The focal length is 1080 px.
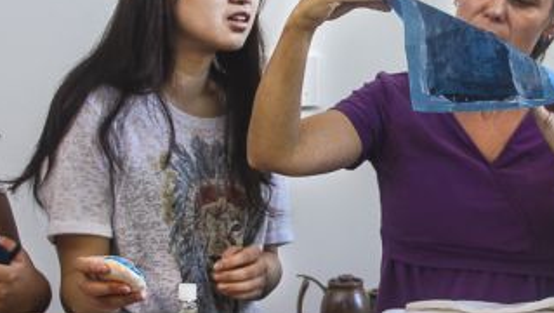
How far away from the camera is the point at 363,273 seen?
3264mm

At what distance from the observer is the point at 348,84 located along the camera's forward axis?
3218 mm

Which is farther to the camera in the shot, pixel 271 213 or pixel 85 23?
pixel 85 23

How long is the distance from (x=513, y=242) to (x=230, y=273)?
455mm

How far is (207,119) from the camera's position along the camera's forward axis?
195 cm

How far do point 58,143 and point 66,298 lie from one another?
26 cm

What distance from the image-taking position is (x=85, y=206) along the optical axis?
1.80m

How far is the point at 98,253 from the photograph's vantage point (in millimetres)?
1804

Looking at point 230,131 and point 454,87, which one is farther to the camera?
point 230,131

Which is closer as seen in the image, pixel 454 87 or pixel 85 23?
pixel 454 87

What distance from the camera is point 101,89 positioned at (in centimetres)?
189

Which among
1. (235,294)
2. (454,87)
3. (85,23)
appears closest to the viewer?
(454,87)

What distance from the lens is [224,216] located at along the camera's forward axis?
74.8 inches

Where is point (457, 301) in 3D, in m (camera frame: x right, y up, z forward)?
(0.26, -0.21, 1.53)

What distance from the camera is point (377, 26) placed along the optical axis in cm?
320

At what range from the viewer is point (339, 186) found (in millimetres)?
3257

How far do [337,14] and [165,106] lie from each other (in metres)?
0.47

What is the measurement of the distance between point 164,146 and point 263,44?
350 millimetres

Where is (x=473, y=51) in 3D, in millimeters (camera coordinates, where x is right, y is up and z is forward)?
(274, 147, 1498)

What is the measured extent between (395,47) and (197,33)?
4.54 ft

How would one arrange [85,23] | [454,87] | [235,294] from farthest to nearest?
[85,23] → [235,294] → [454,87]

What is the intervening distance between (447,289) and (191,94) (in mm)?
599

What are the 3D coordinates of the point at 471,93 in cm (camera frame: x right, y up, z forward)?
(27, 9, 150)
